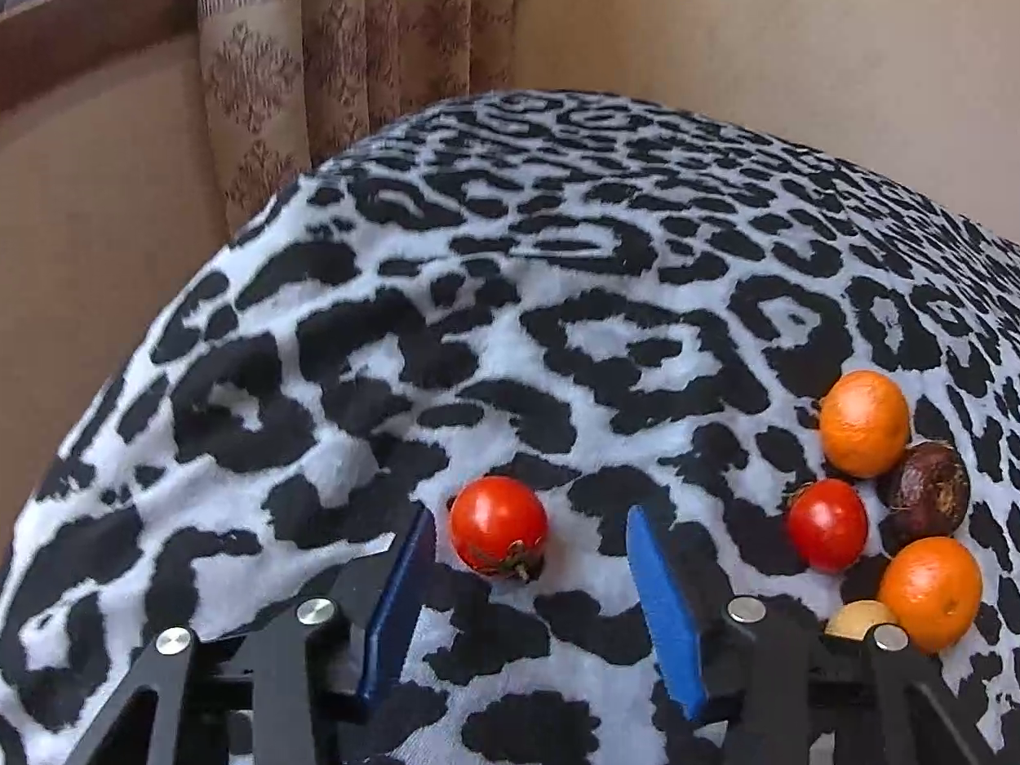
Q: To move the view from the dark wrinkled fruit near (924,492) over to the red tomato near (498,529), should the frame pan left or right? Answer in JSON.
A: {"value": "left"}
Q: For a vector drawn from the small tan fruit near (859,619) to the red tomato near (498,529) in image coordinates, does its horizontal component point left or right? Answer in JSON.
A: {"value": "left"}
